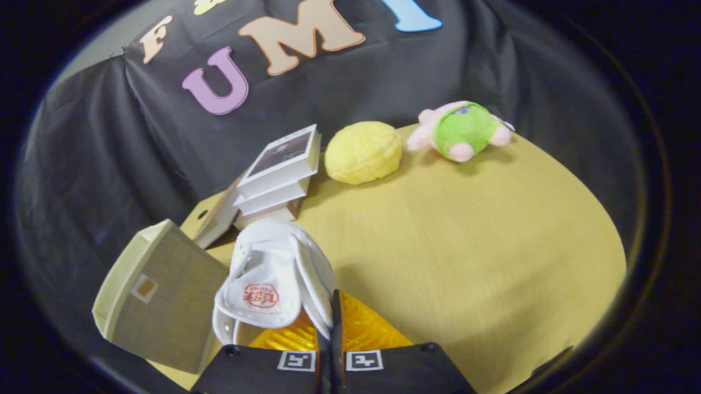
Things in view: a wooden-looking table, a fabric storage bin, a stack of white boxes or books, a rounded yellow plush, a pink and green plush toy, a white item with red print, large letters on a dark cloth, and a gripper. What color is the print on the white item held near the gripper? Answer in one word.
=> Red
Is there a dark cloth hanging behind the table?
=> Yes, a dark cloth hangs there.
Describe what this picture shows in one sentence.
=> A gripper with orange fingers holds a white item with red print over a wooden-looking table that has plush toys, a stack of white boxes or books and a fabric bin, with colorful letters on a dark cloth behind.
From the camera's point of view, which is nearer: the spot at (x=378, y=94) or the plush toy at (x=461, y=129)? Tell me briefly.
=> Pretty sure it's the plush toy at (x=461, y=129).
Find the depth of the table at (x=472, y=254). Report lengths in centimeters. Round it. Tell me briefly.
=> Looks like 23 centimeters.
